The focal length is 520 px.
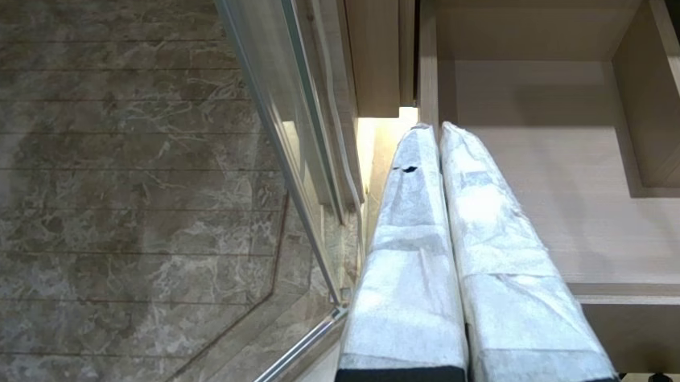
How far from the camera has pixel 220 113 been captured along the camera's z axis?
943 millimetres

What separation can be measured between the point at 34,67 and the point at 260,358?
28.55 inches

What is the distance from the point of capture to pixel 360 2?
1.749ft

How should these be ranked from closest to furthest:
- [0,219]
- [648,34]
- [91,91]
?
[648,34] → [0,219] → [91,91]

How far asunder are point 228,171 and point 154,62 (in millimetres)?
302

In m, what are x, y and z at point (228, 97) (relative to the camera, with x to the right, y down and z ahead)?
(-0.197, -0.168, 0.958)

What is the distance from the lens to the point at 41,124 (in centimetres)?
95.9

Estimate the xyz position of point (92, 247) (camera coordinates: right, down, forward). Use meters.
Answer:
(-0.369, 0.083, 0.828)

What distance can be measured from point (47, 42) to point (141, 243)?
51.8cm

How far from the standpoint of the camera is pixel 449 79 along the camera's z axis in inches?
25.49

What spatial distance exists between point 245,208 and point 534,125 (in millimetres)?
457

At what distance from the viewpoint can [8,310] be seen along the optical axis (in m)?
0.787

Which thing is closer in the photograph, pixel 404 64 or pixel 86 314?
pixel 404 64

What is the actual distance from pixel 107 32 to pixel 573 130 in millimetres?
904

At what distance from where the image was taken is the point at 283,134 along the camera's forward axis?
0.395 metres

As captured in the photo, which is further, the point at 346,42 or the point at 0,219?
the point at 0,219

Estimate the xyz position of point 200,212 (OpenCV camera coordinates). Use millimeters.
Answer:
(-215, 33, 845)

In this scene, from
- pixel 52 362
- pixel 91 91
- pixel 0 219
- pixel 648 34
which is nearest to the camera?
pixel 648 34

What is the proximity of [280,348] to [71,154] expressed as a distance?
1.639 feet

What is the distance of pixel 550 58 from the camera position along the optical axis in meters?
0.638

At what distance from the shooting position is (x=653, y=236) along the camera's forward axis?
532 mm

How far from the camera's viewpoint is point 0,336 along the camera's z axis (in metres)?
0.769
